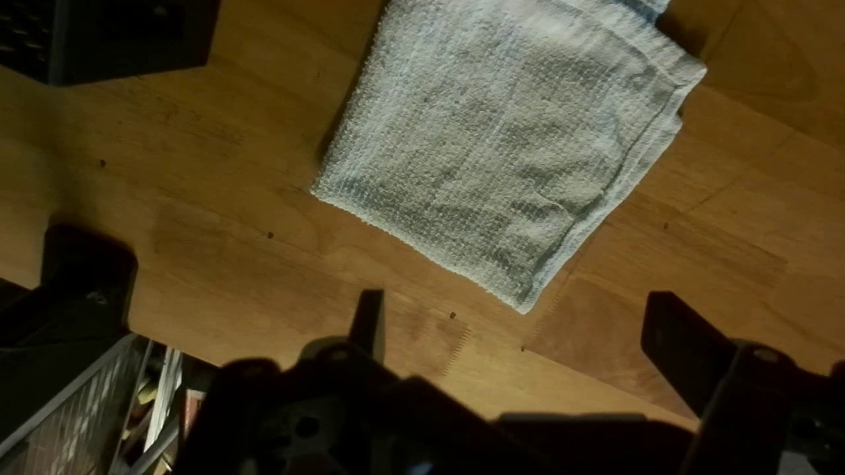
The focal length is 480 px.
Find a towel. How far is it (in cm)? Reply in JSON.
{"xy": [506, 130], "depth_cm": 32.2}
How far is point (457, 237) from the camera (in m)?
0.351
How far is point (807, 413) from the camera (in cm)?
11.0
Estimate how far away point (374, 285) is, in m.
0.397
